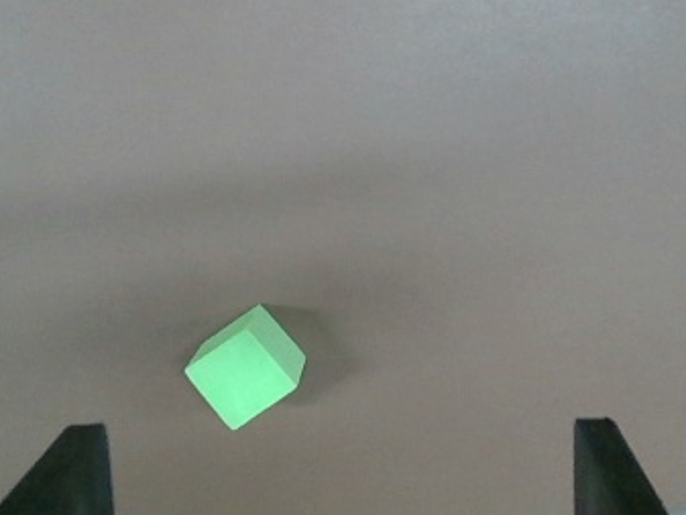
Prompt: Depth estimate for the green cube @ (245, 367), please. Use cm. Leave out the unit.
Response: 57.6

Prompt: distance left right from fingers to the green cube @ (245, 367) in cm? Leave out the unit. Count right as positive.
Response: -9.7

